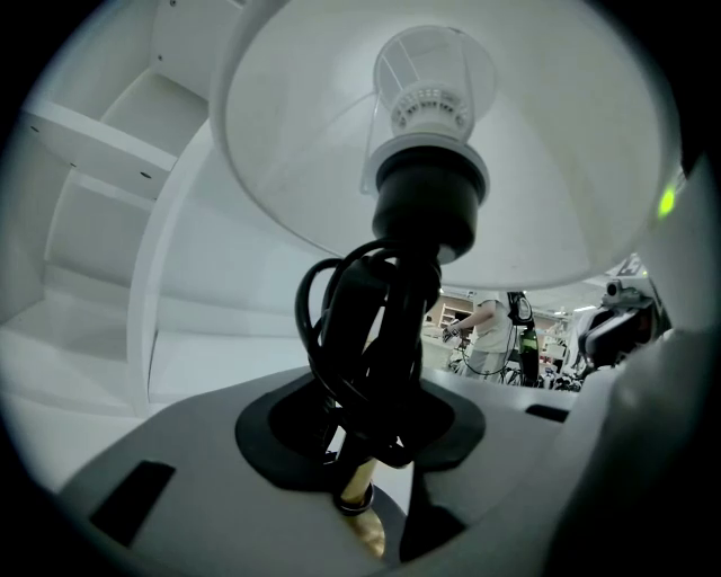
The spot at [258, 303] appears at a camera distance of 41 cm.
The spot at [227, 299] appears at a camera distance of 34 cm.
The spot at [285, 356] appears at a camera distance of 35 cm.
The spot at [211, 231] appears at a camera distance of 29 cm.
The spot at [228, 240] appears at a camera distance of 32 cm.
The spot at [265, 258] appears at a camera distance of 41 cm.
